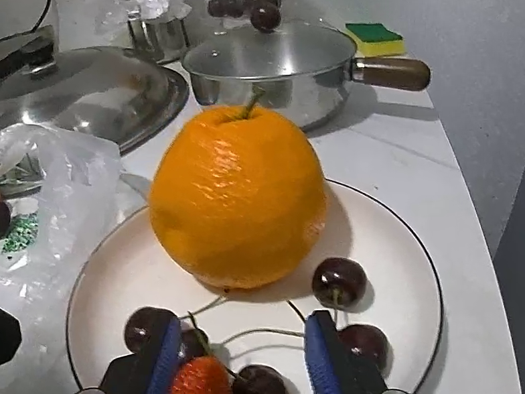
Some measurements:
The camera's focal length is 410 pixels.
**Width of the orange located at (238, 190) greater than 15 cm?**
no

**Depth to the plate located at (130, 272), please. (Unit: cm)**
About 23.7 cm.

**Work out whether the orange located at (238, 190) or the small pot located at (308, 96) is the more distant one.**
I think the small pot.

